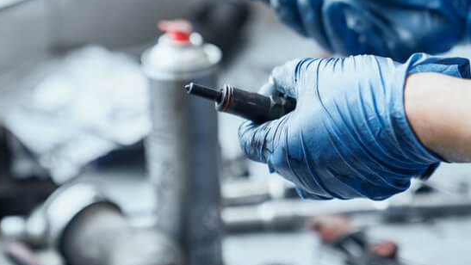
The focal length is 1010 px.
Actual length of the metal rod located at (204, 92), please.

2.7 centimeters.

Determine whether the blue nitrile glove located at (345, 126) is narrower than 24 centimeters.

Yep.

Jaw opening for the metal rod located at (204, 92)?

0.8 centimeters.

How long would a straight line from the blue nitrile glove located at (345, 126) to the metal rod located at (204, 92) be?

10.1 centimeters.

